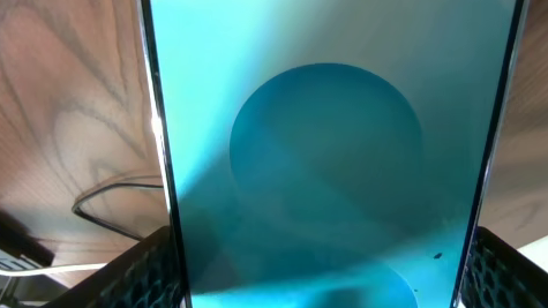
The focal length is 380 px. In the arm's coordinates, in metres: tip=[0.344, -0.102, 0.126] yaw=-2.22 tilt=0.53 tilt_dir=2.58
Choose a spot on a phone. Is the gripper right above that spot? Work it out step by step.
Phone: at (331, 21)
Spot straight below the gripper: (313, 251)
Offset right in the picture ≈ 0.004 m
Offset up in the picture ≈ 0.051 m
Picture right, in the arm's axes = (cos(yaw), sin(yaw)) = (cos(-2.22), sin(-2.22)) = (-0.605, -0.797)
Picture up, in the arm's axes = (-sin(yaw), cos(yaw)) = (0.797, -0.605)
Move = offset right × picture right + offset up × picture up = 0.004 × (-0.605, -0.797) + 0.051 × (0.797, -0.605) = (0.038, -0.034) m
Target = tip + move = (0.344, -0.102) + (0.038, -0.034) = (0.382, -0.136) m
Distance to move = √(0.038² + (-0.034)²) = 0.051 m
Lined up (within 0.02 m)? 0.051 ≥ 0.02, so no
